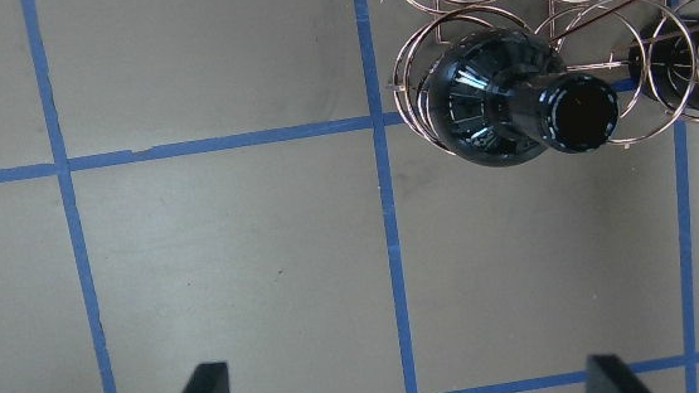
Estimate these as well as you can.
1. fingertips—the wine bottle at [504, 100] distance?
I estimate 5.3 inches.
